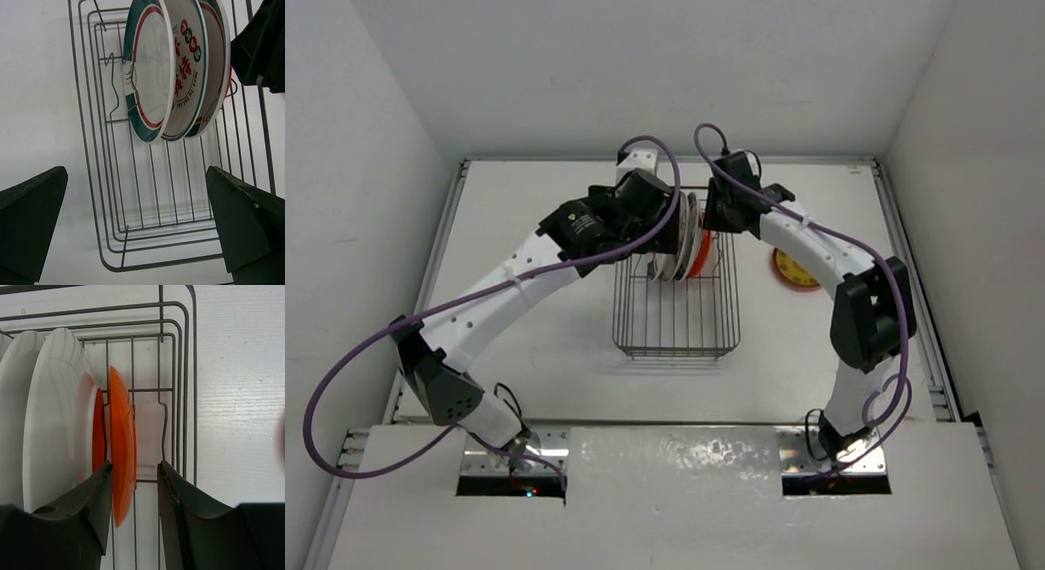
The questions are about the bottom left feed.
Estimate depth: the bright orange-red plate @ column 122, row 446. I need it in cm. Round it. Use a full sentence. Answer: In camera coordinates, the bright orange-red plate @ column 122, row 446 has a depth of 17 cm.
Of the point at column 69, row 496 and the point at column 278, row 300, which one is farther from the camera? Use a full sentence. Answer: Comparing the point at column 69, row 496 and the point at column 278, row 300, the more distant object is the point at column 278, row 300.
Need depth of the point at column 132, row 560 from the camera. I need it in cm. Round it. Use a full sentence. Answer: Measured from the camera, the point at column 132, row 560 is 31 cm away.
